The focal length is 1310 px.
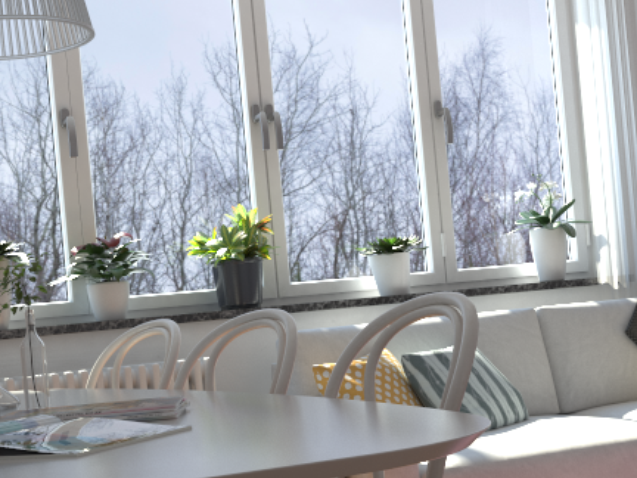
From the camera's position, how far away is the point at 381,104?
17.6 feet

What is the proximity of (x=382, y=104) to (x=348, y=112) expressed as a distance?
0.53ft

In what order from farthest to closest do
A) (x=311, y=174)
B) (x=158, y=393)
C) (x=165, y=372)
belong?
(x=311, y=174) → (x=165, y=372) → (x=158, y=393)

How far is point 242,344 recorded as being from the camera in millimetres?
4711

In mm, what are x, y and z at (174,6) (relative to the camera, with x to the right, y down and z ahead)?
(-546, -877, 4984)

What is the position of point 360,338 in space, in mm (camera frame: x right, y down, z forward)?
(68, 163, 2138)

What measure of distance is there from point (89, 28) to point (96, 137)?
2.82 metres

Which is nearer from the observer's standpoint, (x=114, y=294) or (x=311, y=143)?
(x=114, y=294)

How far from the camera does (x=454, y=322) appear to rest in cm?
193

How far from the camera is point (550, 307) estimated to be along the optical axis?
4.95 metres

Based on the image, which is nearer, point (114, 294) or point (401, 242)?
point (114, 294)

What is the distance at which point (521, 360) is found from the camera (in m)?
4.76

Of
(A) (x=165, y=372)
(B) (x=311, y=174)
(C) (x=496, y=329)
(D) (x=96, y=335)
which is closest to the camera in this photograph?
(A) (x=165, y=372)

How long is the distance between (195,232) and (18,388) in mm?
1067

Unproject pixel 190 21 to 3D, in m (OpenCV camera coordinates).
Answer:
(-0.49, -0.83, 5.01)

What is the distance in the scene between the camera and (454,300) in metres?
1.97

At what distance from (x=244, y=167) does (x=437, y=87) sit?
36.4 inches

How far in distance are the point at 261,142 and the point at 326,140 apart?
30cm

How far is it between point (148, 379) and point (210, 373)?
174 centimetres

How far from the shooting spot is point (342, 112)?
5268 mm

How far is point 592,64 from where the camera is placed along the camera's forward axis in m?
5.43

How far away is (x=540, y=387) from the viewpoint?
477cm

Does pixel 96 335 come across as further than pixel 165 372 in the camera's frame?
Yes
